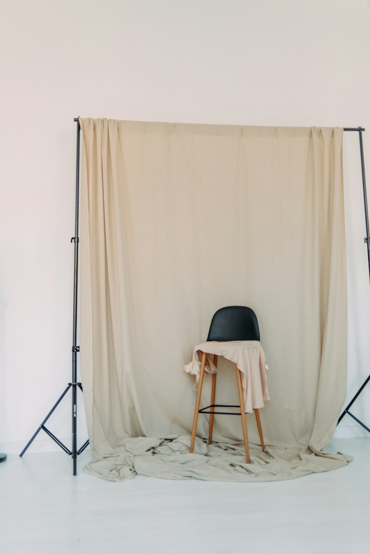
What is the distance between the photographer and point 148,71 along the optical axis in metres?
3.27

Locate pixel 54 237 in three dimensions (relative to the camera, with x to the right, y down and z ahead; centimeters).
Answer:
(-88, -27, 312)

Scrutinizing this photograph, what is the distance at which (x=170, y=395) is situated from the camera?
3045 millimetres

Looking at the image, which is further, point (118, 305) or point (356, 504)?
point (118, 305)

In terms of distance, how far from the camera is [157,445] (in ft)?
9.39

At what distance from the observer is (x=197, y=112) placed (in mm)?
3293

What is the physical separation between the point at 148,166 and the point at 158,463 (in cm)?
188

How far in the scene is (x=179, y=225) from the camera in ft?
10.3

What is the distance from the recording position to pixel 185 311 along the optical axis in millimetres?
3107

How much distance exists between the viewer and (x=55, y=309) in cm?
310

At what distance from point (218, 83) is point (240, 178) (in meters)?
0.75

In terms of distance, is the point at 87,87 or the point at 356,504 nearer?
the point at 356,504

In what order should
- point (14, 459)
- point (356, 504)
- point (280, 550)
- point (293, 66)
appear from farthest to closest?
point (293, 66) > point (14, 459) > point (356, 504) > point (280, 550)

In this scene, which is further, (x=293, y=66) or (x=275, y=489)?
(x=293, y=66)

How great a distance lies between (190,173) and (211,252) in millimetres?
554

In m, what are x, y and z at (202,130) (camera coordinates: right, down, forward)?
(0.12, -1.00, 3.17)

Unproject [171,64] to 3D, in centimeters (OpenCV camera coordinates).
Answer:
(-9, -152, 329)

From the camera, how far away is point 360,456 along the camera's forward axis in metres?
2.82

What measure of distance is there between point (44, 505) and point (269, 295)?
185 centimetres

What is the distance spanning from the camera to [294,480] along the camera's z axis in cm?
245

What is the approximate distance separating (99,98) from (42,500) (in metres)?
2.53

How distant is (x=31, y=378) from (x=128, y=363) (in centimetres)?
67

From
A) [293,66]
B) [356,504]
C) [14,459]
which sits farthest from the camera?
[293,66]
